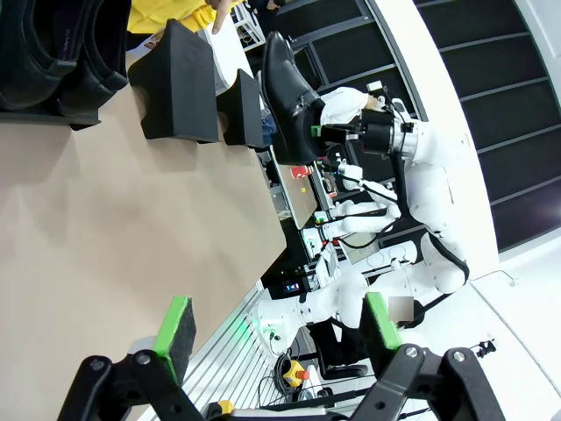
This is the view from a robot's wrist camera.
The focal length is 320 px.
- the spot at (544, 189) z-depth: 367 centimetres.
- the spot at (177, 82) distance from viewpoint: 54 centimetres.
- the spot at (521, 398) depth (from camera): 166 centimetres.
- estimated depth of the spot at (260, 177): 117 centimetres.
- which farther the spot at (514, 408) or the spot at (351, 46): The spot at (351, 46).
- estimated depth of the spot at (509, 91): 354 centimetres.
